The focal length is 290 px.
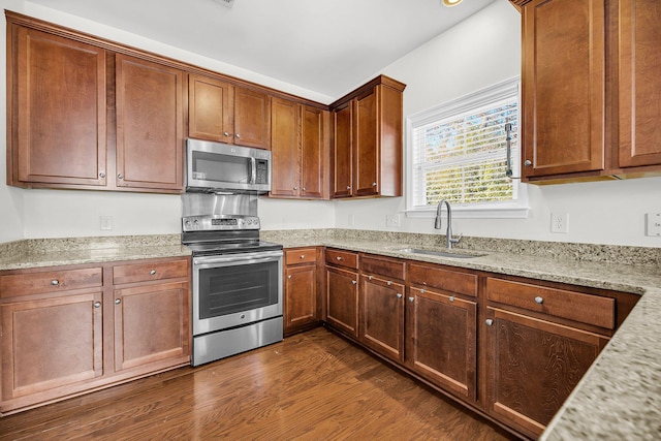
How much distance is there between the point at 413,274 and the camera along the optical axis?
6.88ft

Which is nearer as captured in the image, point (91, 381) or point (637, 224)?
point (637, 224)

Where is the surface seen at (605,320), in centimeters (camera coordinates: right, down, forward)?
(118, 43, 126)

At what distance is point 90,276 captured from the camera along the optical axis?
77.4 inches

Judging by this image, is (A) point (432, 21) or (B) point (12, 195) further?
(A) point (432, 21)

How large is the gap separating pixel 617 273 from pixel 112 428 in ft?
9.25

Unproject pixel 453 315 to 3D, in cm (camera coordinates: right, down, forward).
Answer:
(77, 59, 184)

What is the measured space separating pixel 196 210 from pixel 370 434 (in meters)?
2.38

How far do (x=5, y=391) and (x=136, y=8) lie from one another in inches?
109

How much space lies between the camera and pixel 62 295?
188cm

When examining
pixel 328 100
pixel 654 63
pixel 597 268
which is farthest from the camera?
pixel 328 100

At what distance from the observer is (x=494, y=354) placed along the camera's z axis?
5.40ft

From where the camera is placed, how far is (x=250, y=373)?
7.38 feet

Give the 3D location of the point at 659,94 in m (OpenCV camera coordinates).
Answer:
(1.46, -0.56, 1.31)

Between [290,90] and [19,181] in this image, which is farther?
[290,90]

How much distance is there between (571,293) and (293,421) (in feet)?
5.32

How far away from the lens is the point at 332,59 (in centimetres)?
305

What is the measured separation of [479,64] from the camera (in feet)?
7.65

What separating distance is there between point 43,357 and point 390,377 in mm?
2294

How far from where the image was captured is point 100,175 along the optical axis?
2.26 meters

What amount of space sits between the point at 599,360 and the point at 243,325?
246 centimetres

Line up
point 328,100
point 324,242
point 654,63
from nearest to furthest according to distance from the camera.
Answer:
point 654,63, point 324,242, point 328,100

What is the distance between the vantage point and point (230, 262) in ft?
8.13
